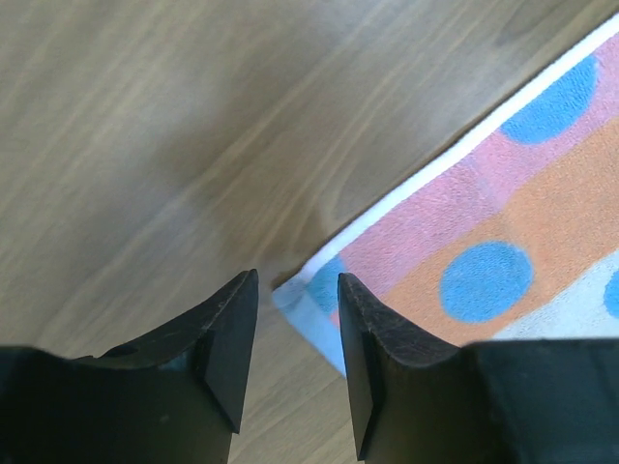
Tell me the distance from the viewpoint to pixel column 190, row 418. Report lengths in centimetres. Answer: 6.9 centimetres or so.
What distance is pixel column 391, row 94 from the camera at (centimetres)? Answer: Pixel column 391, row 94 sits about 15.1 centimetres away.
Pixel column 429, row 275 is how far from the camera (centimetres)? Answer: 18.2 centimetres or so.
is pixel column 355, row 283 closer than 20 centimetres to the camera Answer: yep
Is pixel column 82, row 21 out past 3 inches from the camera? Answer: yep
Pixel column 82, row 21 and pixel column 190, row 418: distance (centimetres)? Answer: About 13.7 centimetres apart.
